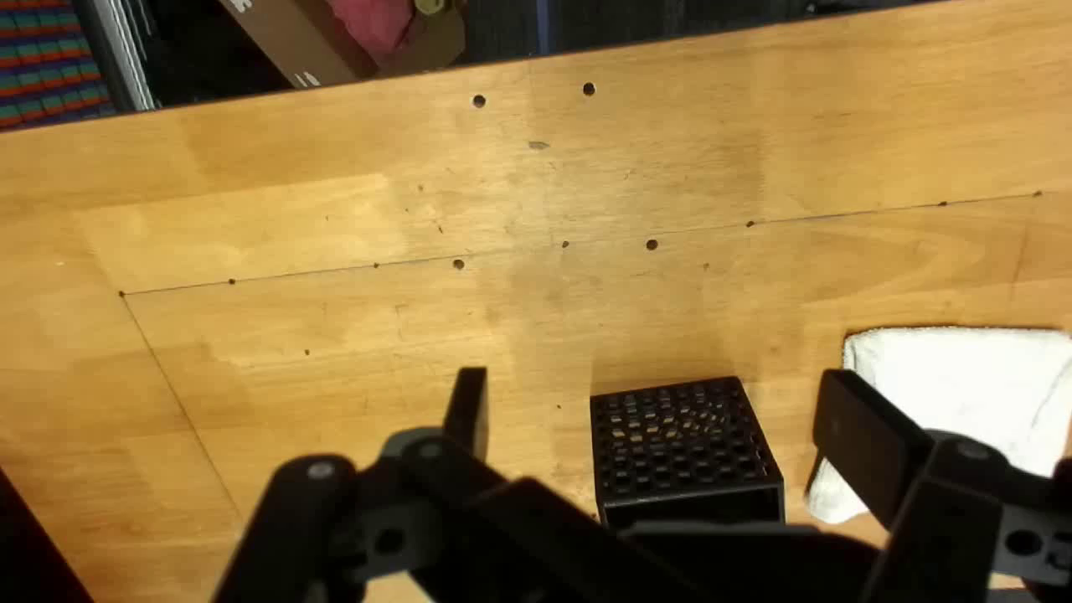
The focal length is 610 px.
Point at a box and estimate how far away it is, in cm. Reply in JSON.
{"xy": [682, 440], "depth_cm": 49.6}
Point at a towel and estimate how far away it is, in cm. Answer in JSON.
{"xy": [964, 393], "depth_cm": 54.6}
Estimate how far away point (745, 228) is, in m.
0.492
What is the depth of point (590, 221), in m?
0.496
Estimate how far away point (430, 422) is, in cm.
59.7
